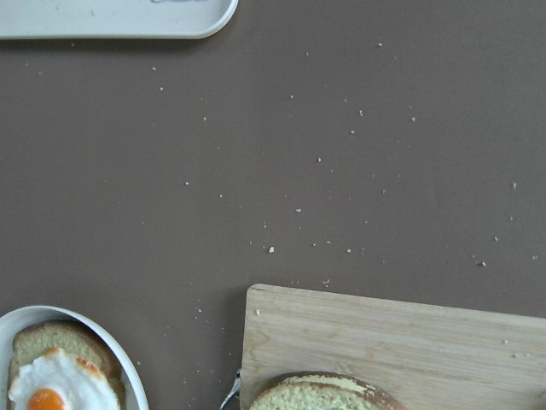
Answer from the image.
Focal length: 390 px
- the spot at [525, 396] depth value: 0.228 m
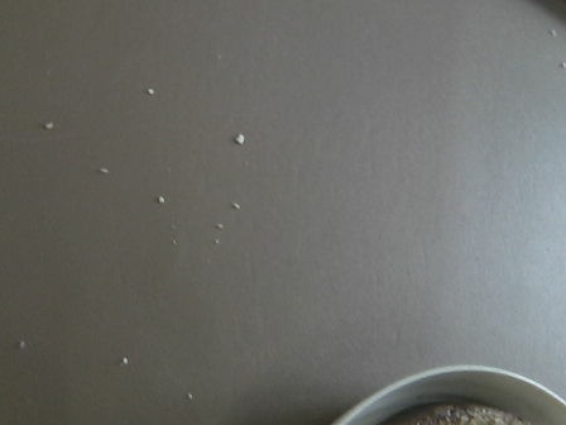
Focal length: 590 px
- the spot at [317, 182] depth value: 0.252 m
